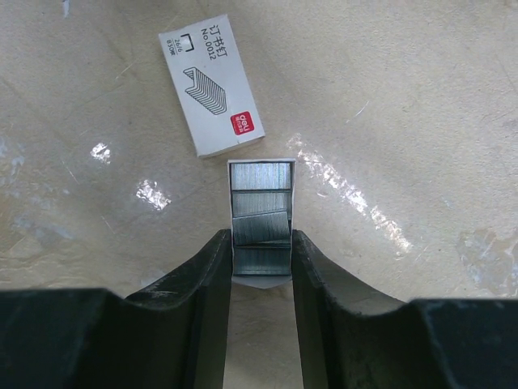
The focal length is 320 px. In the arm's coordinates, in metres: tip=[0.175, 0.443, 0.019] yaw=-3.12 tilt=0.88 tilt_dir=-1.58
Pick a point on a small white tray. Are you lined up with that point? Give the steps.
Small white tray: pixel (261, 167)
Where the gripper would land, going straight down: (262, 237)
Offset right in the image ≈ -0.001 m
Offset up in the image ≈ 0.032 m
Image right, in the arm's axes = (cos(yaw), sin(yaw)) = (cos(-3.12), sin(-3.12)) = (-1.000, -0.022)
Image up, in the arm's axes = (-sin(yaw), cos(yaw)) = (0.022, -1.000)
Move = offset right × image right + offset up × image up = -0.001 × (-1.000, -0.022) + 0.032 × (0.022, -1.000) = (0.002, -0.032) m
Goal = tip + move = (0.175, 0.443) + (0.002, -0.032) = (0.177, 0.411) m
Distance to move = √(0.002² + (-0.032)²) = 0.032 m
Lined up (within 0.02 m)? 0.032 ≥ 0.02, so no
